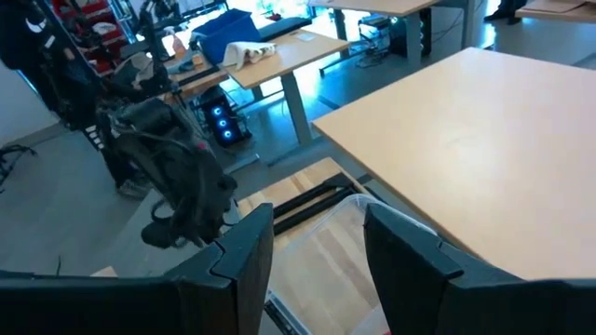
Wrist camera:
- Give me the depth of the spot at pixel (x=389, y=108).
- Estimated at 1.01 m.
- How far does the camera sit from the spot at pixel (x=241, y=29)?
- The depth is 2.28 m.
- What depth does the camera see the spot at pixel (x=210, y=97) at?
- About 2.69 m.
- Now determine: the spot at pixel (x=107, y=199) or the spot at pixel (x=484, y=190), which is farther from the camera?
- Looks like the spot at pixel (x=107, y=199).
- Is the spot at pixel (x=199, y=67) nearer than 4 m to the camera or not?
- Yes.
- If you stretched a string from the spot at pixel (x=210, y=97) straight to the spot at pixel (x=199, y=67), how long would it be?
- Somewhere around 0.47 m.
- How far are the spot at pixel (x=107, y=199) and the spot at pixel (x=484, y=190) from each other?
- The distance is about 2.97 m.
- Looking at this photo, what's the depth of the spot at pixel (x=31, y=234)?
- Estimated at 2.58 m.
